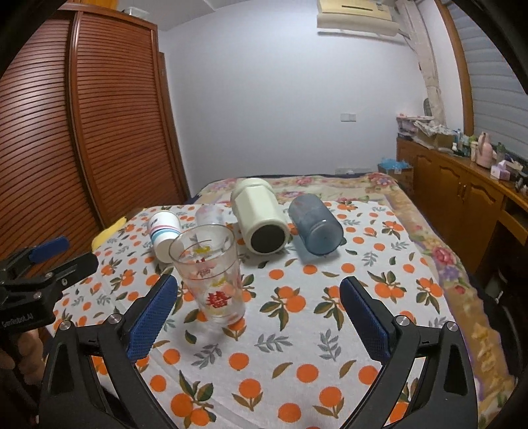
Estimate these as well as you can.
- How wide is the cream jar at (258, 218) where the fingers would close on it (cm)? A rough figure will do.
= 7
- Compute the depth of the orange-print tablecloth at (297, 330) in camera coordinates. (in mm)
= 198
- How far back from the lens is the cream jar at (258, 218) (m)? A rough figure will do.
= 0.29
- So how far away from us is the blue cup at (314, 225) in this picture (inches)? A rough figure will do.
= 11
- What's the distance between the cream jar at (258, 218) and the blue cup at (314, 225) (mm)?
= 81
